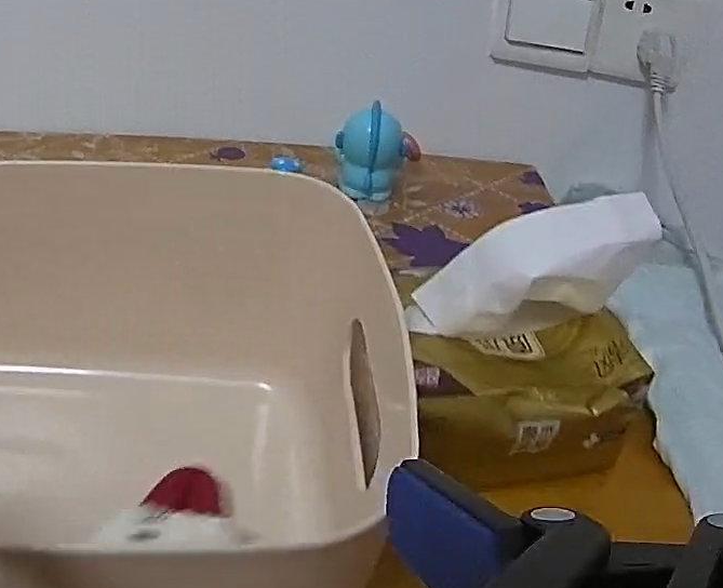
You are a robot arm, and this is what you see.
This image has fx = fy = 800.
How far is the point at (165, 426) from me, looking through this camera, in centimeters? 36.9 centimeters from the camera.
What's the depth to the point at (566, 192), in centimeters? Depth: 69.0 centimeters.
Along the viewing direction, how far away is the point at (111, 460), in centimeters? Looks like 34.8 centimeters.
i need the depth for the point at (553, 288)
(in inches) Looks like 13.5 inches.
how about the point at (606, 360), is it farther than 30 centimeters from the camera yes
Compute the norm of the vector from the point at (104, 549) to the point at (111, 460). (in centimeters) Straight line: 17.6 centimeters.
